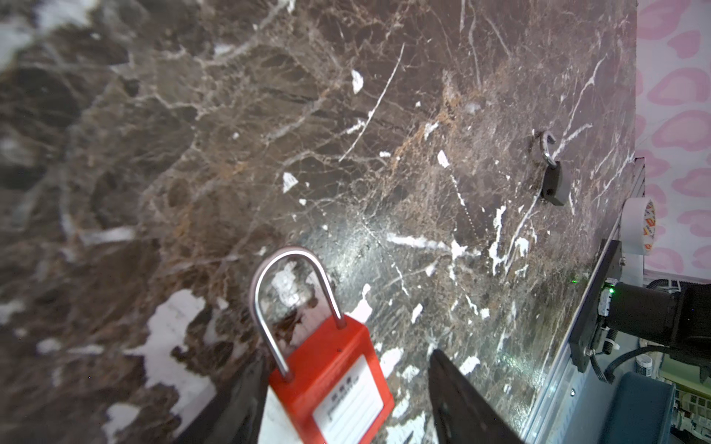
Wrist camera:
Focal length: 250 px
Euclidean distance to the padlock seen at 329,384 from fingertips = 0.8 cm
